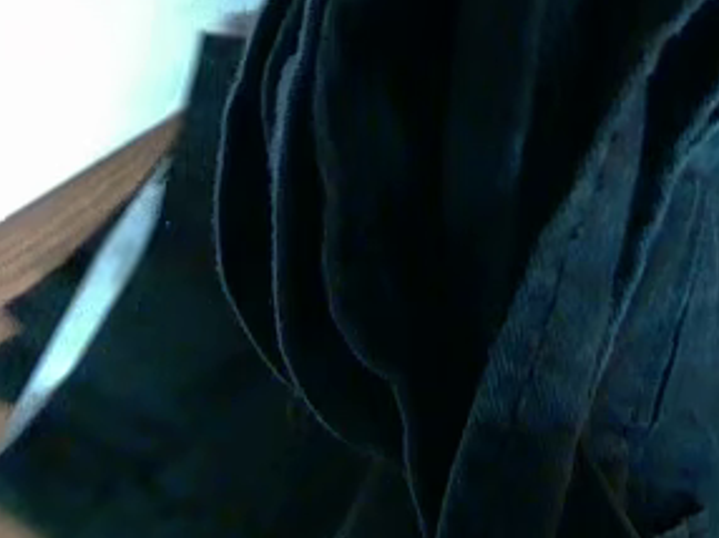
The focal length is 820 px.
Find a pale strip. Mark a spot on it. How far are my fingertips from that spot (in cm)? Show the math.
Where the fingertips would meet: pixel (478, 487), depth ~ 9.5 cm
Pale strip: pixel (99, 292), depth ~ 39.7 cm
Ahead = object depth - fingertip depth = 39.7 - 9.5 = 30.2 cm
Right of the fingertips ~ -18.6 cm
Down from the fingertips ~ 1.7 cm
Distance = sqrt(ahead**2 + right**2 + down**2) = sqrt(30.2**2 + (-18.6)**2 + 1.7**2) = 35.5 cm
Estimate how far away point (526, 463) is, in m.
0.077
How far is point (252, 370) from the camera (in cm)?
37.8
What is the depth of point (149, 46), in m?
0.390
